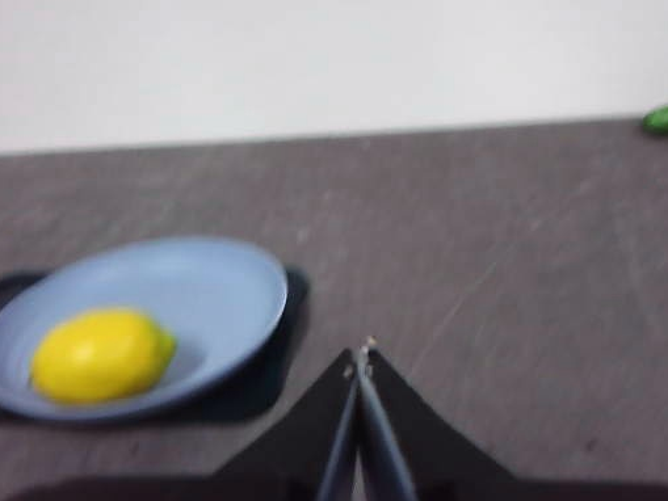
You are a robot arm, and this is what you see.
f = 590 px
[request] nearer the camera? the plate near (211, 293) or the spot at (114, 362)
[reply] the spot at (114, 362)
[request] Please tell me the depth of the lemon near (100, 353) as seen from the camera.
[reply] 34.2 cm
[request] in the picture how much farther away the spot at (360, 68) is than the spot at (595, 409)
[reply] 41.8 cm
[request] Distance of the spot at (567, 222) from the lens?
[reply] 53.7 cm
